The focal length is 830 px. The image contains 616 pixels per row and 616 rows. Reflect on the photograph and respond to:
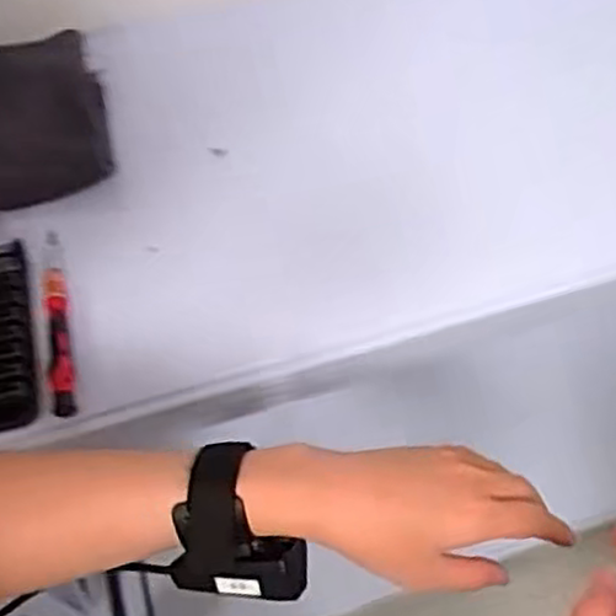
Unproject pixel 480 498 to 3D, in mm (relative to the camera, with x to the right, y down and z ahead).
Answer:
(93, 103, 430)

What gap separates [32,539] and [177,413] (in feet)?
0.707

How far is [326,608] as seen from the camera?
1261mm

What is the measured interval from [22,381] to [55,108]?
0.270 meters

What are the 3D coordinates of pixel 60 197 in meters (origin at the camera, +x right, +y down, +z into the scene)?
(-0.200, -0.088, 0.757)

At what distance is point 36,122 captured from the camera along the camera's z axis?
0.793 metres

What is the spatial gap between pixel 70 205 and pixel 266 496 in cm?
41.1

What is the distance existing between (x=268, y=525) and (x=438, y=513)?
0.088m

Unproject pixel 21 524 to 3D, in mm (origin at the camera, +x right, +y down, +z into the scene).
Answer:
(-137, 109, 432)

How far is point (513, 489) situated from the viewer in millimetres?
451

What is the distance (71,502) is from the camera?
0.437 m

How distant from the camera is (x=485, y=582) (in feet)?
1.508

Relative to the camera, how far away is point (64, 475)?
0.445 m

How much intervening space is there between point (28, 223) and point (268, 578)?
0.410 meters

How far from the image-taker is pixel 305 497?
42.3 cm

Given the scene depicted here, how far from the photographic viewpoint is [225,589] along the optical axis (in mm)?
462

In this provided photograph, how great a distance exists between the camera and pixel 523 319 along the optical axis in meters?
0.674
